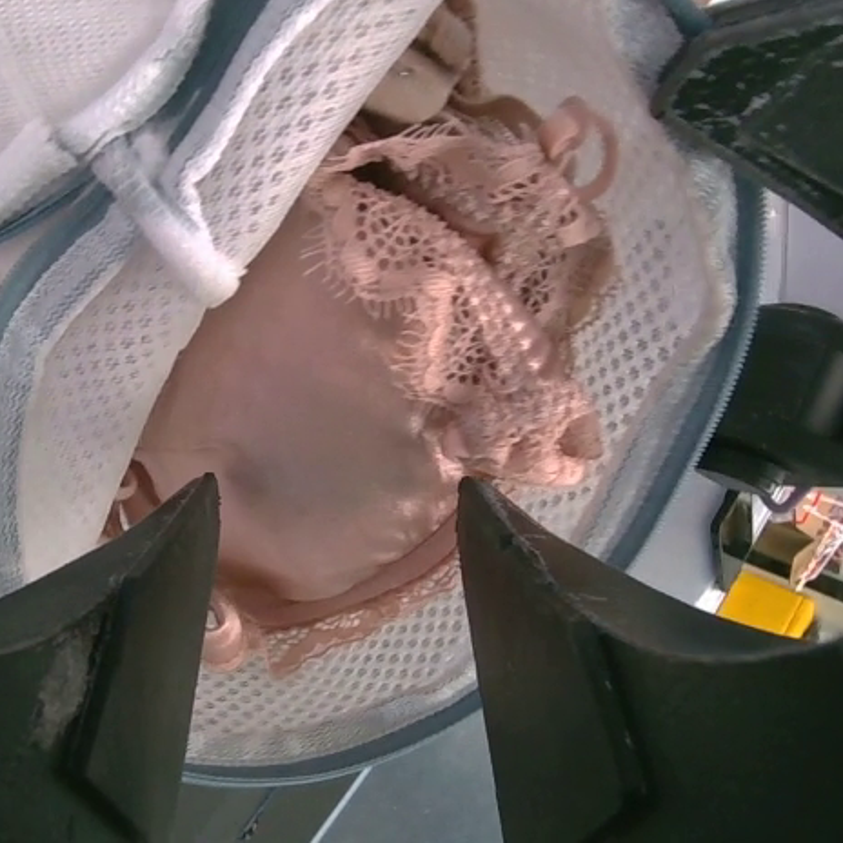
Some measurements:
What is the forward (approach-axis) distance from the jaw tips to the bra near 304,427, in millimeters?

23 millimeters

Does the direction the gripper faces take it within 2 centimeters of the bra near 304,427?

Yes

